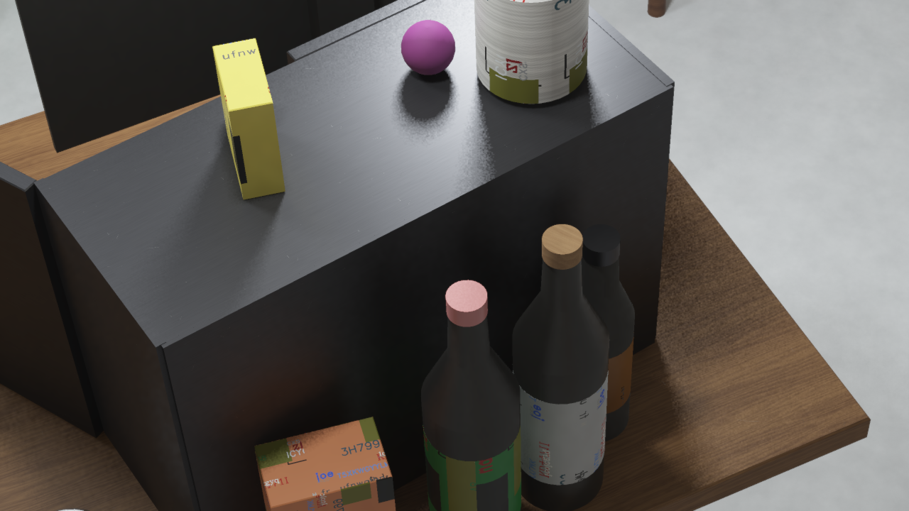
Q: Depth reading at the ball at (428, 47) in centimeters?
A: 148
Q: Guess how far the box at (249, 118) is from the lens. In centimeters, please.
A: 137
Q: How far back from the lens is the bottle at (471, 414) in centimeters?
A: 143
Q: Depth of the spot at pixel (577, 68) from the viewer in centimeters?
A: 147
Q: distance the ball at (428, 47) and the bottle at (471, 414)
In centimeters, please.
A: 29
